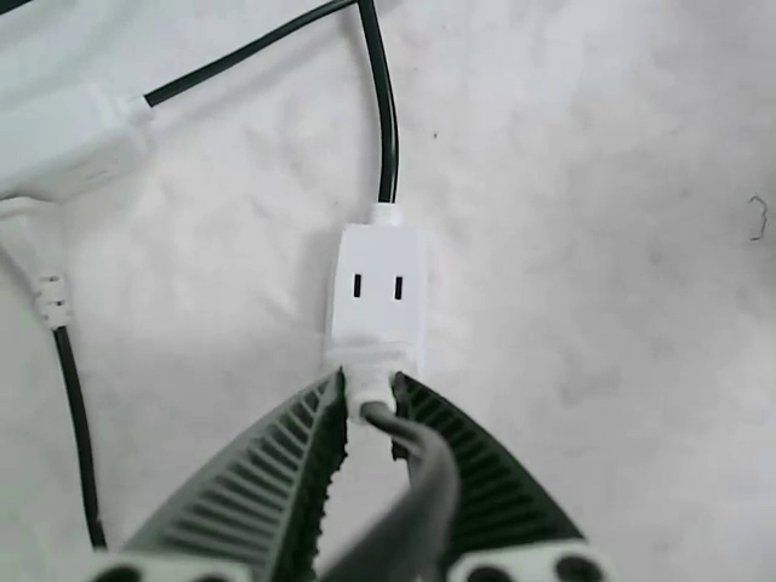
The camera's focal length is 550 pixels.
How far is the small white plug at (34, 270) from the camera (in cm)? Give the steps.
Actual size ≈ 3.5 cm
Opposite edges: (27, 198), (39, 312)
Size in the image = √((39 - 27)² + (312 - 198)²) = 115 px
Distance from the camera = focal length · actual size / size in the image = 550 · 3.5 / 115 = 16.7 cm
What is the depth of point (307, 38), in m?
0.178
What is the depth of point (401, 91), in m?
0.179
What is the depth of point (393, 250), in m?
0.170
